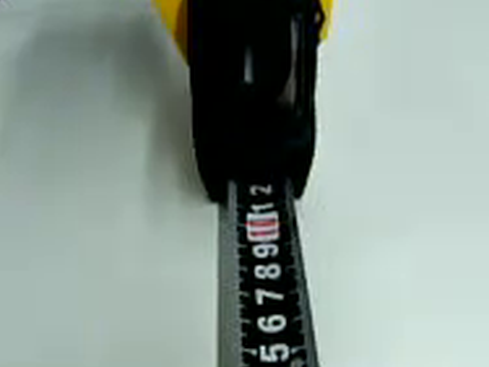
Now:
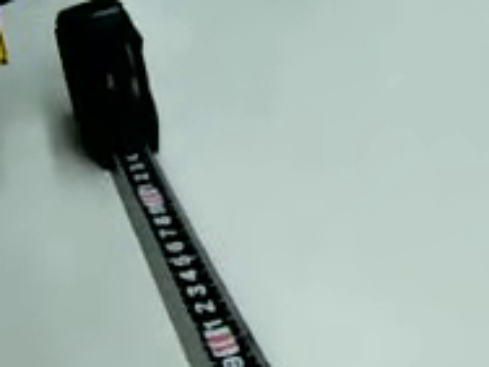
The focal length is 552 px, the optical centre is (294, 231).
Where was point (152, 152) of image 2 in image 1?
[292, 197]
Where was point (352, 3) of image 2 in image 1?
out of view
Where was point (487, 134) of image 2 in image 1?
out of view
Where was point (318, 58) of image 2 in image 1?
out of view
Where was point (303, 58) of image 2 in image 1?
out of view
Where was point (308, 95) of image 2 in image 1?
out of view
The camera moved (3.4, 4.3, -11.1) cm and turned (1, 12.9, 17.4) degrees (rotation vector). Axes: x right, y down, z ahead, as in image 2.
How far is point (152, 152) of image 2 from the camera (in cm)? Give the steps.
Match in image 1: (292, 197)
Lens distortion: small
Without the rotation = (292, 197) rotated by (-1, -12.9, -17.4) degrees = (158, 227)
Shift in y = 227 - 152 = 75 px
Pixels from centre = 227 - 231 = -4 px
Depth = (focal length × move down - pixels from centre × move ahead) / shift = (552 × 4.3 - (-4) × (-11.1)) / 75 = (2373.6 - 44.4) / 75 = 2329.2 / 75 = 31.1 cm
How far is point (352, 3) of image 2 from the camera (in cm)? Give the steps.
Match in image 1: out of view, so can't triangulate
Depth by eye ≈ 43.9 cm
